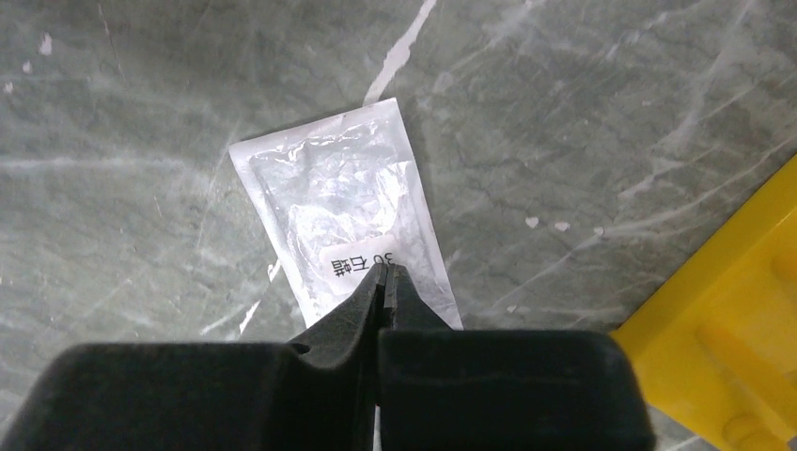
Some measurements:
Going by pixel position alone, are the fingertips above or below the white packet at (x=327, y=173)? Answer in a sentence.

In the image, the fingertips are below the white packet at (x=327, y=173).

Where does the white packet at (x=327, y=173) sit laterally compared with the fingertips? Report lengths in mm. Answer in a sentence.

The lateral move that lines the hand up with the white packet is 22 mm to the left.

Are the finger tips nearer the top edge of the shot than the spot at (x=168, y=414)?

Yes.

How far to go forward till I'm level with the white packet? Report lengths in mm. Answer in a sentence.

To be level with the white packet, the gripper must still advance 23 mm.

